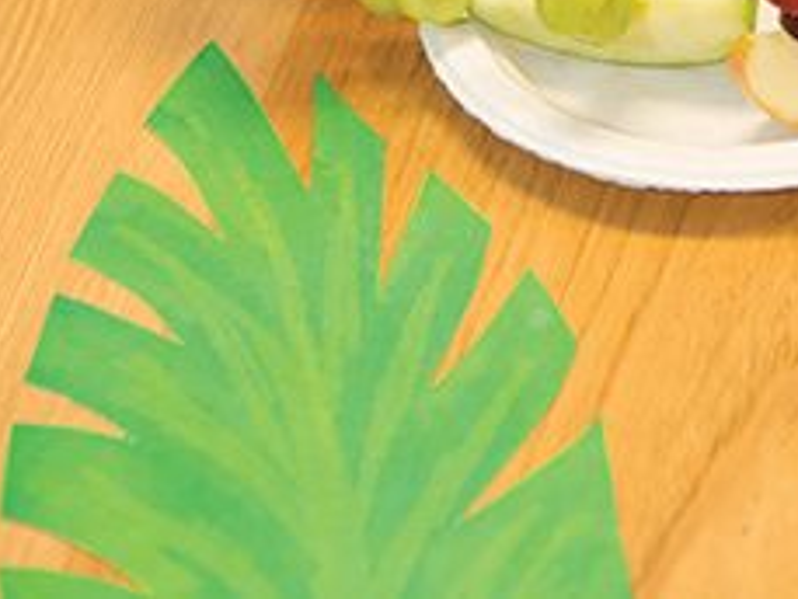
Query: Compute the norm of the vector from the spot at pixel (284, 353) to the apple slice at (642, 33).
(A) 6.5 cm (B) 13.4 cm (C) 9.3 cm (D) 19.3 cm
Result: B
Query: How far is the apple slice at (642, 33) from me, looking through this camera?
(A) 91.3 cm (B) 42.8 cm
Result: A
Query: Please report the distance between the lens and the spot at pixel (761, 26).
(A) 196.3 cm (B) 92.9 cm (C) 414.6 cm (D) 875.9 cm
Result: B
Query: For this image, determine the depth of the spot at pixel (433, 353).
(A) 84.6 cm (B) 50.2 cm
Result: A
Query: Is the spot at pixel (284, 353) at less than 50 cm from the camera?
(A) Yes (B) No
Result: B
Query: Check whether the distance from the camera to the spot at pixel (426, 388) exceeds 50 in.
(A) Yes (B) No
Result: B
